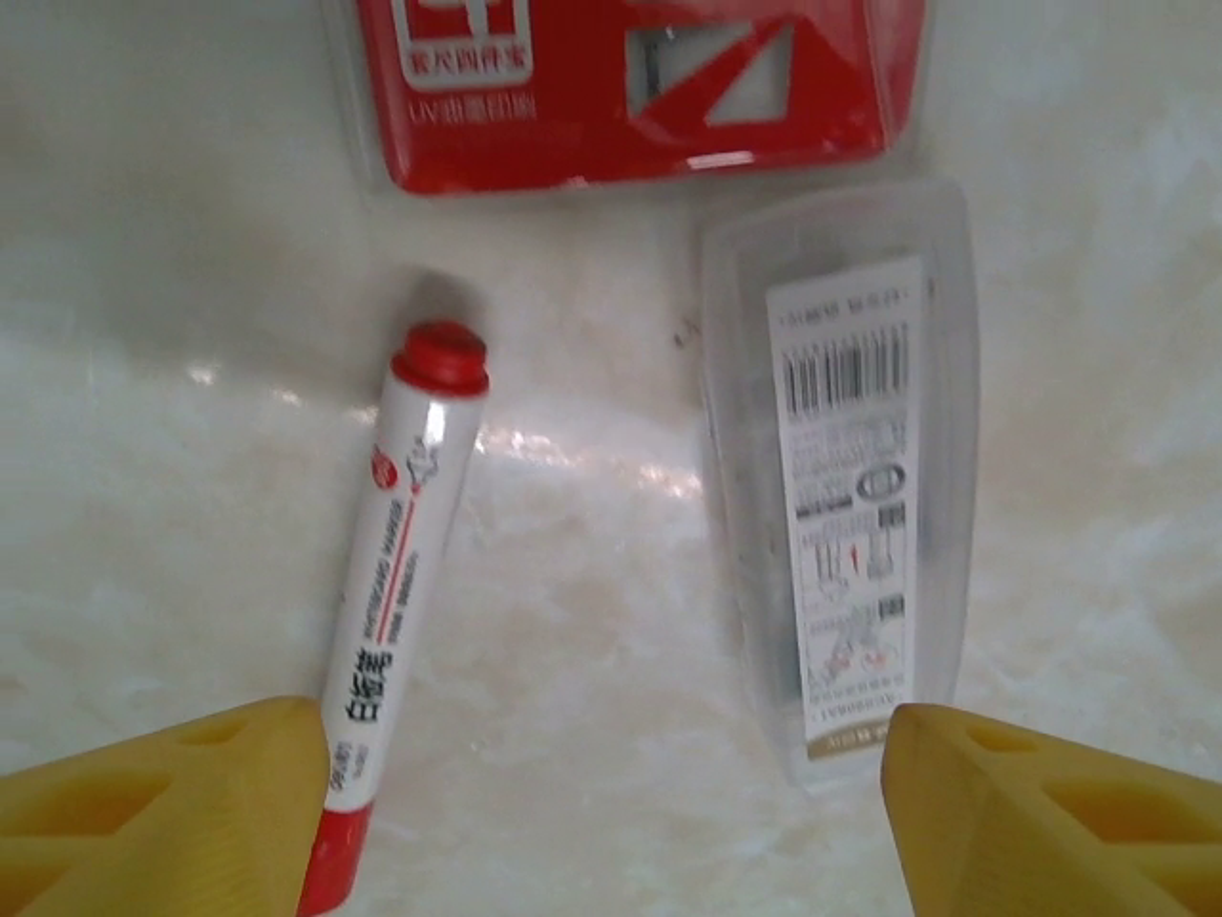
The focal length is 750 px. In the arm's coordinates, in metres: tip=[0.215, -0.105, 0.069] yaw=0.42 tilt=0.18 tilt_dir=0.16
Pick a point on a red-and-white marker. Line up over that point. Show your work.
Red-and-white marker: at (401, 593)
Spot straight below the gripper: (551, 495)
Error right in the image: about -0.028 m
Error up in the image: about -0.009 m
Image right, in the arm's axes = (cos(yaw), sin(yaw)) = (cos(0.42), sin(0.42)) = (0.913, 0.408)
Image up, in the arm's axes = (-sin(yaw), cos(yaw)) = (-0.408, 0.913)
Move = error right * image right + error up * image up = -0.028 * (0.913, 0.408) + (-0.009) * (-0.408, 0.913) = (-0.022, -0.020) m
Goal = tip + move = (0.215, -0.105) + (-0.022, -0.020) = (0.193, -0.125) m
Distance to move = sqrt((-0.022)^2 + (-0.020)^2) = 0.030 m
Lined up to begin with (within 0.02 m)? 0.030 >= 0.02, so no
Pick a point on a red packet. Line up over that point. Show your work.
Red packet: at (629, 85)
Spot straight below the gripper: (551, 495)
Error right in the image: about 0.012 m
Error up in the image: about 0.071 m
Image right, in the arm's axes = (cos(yaw), sin(yaw)) = (cos(0.42), sin(0.42)) = (0.913, 0.408)
Image up, in the arm's axes = (-sin(yaw), cos(yaw)) = (-0.408, 0.913)
Move = error right * image right + error up * image up = 0.012 * (0.913, 0.408) + 0.071 * (-0.408, 0.913) = (-0.018, 0.070) m
Goal = tip + move = (0.215, -0.105) + (-0.018, 0.070) = (0.197, -0.035) m
Distance to move = sqrt((-0.018)^2 + 0.070^2) = 0.072 m
Lined up to begin with (within 0.02 m)? 0.072 >= 0.02, so no
